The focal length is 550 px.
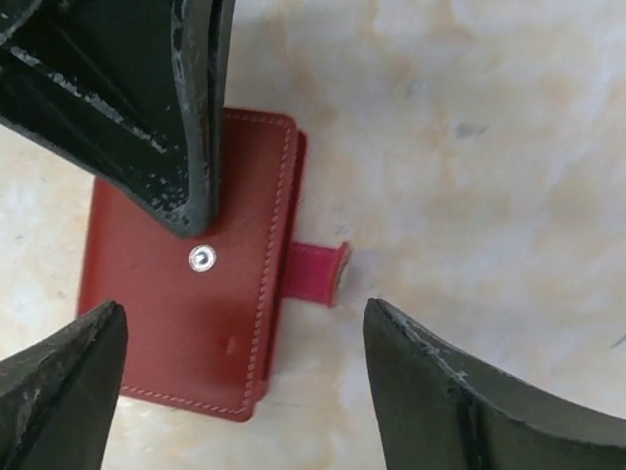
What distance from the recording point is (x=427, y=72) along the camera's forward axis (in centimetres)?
20.2

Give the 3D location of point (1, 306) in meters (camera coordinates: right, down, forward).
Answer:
(-0.128, 0.030, 0.212)

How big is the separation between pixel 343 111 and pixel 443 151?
0.129ft

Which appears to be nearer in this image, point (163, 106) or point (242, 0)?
point (163, 106)

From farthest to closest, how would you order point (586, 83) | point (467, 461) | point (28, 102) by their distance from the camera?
point (586, 83) > point (28, 102) > point (467, 461)

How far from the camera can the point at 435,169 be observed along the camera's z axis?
7.98 inches

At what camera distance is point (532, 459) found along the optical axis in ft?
0.212

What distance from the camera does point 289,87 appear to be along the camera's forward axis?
20.4 cm

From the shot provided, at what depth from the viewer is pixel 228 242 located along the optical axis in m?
0.182

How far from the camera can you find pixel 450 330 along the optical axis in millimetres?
204

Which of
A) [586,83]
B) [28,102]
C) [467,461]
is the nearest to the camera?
[467,461]

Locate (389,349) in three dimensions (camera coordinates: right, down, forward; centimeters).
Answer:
(1.7, 2.6, 12.8)

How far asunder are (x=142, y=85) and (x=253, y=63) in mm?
78

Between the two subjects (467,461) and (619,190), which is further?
(619,190)

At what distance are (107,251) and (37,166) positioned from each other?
0.056m

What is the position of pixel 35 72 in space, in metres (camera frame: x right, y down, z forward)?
(-0.072, -0.042, 0.134)

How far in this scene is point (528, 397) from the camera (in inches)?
3.53

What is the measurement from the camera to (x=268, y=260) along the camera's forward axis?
0.182 m

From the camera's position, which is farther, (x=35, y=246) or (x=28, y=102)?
(x=35, y=246)

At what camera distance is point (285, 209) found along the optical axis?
182mm

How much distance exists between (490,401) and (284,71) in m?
0.151

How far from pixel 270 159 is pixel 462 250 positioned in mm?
78

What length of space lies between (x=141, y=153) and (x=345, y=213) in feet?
0.270
